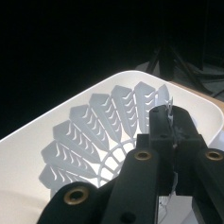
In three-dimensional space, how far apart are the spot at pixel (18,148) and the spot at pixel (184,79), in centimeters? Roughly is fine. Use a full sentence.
The Euclidean distance from the spot at pixel (18,148) to the spot at pixel (184,79) measures 144 centimeters.
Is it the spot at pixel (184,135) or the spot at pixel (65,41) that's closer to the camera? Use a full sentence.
Between the spot at pixel (184,135) and the spot at pixel (65,41), the one more in the foreground is the spot at pixel (184,135).
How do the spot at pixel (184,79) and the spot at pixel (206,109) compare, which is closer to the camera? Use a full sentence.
Between the spot at pixel (184,79) and the spot at pixel (206,109), the lens is nearest to the spot at pixel (206,109).
